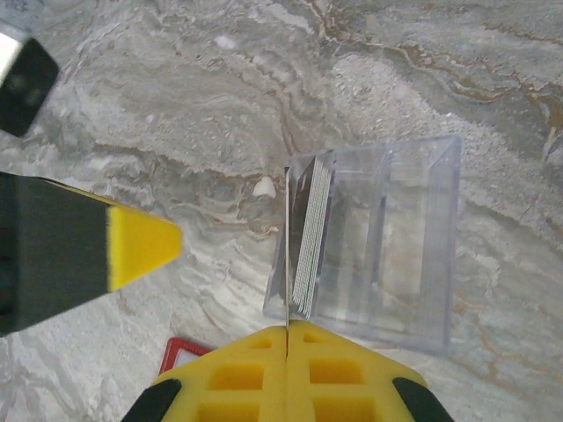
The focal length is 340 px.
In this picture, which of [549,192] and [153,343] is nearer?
[549,192]

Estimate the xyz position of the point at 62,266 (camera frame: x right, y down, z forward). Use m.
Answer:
(-0.085, 0.022, 0.132)

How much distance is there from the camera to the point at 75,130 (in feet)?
1.430

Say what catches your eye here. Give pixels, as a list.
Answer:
- clear plastic box (396,255)

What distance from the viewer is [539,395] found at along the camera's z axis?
0.172 meters

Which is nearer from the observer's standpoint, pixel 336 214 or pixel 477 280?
pixel 477 280

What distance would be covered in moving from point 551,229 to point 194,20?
1.289 ft

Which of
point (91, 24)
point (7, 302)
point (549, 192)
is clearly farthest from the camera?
point (91, 24)

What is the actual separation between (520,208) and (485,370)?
0.094 meters

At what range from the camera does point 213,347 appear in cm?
26.1

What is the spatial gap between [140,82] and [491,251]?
39.5cm

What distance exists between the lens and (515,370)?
17.9 cm

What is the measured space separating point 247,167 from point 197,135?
7.4 centimetres

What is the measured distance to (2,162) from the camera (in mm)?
498

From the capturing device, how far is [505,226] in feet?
0.654

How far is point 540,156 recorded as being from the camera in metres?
0.202

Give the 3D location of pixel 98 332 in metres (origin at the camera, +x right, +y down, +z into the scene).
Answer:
(-0.171, 0.113, 0.317)

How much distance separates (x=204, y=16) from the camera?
38.4cm
